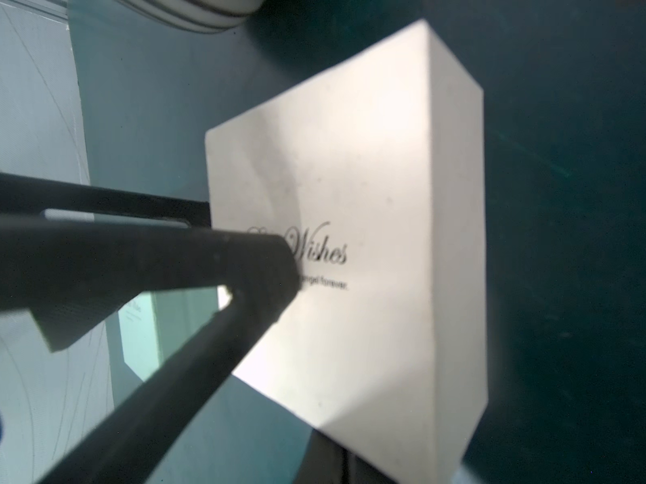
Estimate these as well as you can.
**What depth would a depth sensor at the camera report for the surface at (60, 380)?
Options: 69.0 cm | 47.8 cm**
47.8 cm

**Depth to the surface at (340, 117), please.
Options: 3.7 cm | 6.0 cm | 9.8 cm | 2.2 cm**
6.0 cm

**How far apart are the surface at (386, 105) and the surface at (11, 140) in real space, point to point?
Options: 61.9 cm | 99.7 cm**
61.9 cm

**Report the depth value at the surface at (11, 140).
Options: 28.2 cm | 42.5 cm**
42.5 cm

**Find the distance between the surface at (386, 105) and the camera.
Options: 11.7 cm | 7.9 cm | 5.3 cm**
5.3 cm

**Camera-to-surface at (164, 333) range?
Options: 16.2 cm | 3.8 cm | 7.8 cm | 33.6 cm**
16.2 cm

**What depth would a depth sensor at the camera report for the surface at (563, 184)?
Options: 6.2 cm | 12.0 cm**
6.2 cm

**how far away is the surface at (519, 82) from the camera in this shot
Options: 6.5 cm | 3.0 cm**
6.5 cm

